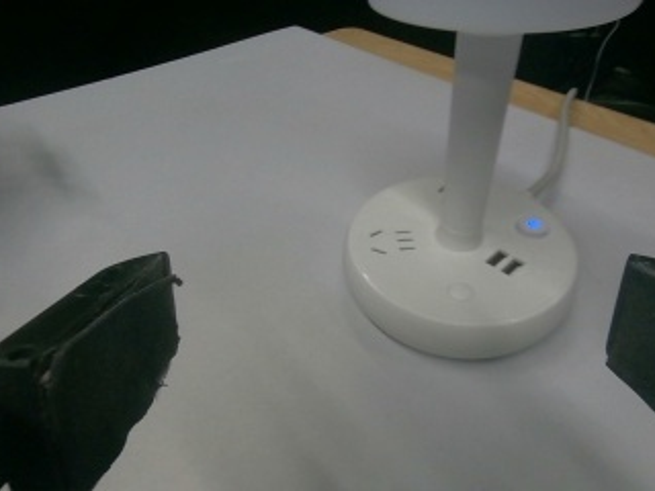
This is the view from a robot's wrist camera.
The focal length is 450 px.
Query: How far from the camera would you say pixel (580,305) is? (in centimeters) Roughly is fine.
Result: 23 cm from the camera.
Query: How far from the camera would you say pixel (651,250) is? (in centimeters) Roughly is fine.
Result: 25 cm from the camera.
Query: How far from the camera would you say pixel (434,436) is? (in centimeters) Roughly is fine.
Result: 18 cm from the camera.
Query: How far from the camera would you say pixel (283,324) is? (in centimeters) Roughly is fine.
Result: 23 cm from the camera.
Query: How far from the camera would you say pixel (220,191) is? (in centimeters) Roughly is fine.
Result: 32 cm from the camera.
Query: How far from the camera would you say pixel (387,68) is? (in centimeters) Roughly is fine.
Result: 47 cm from the camera.
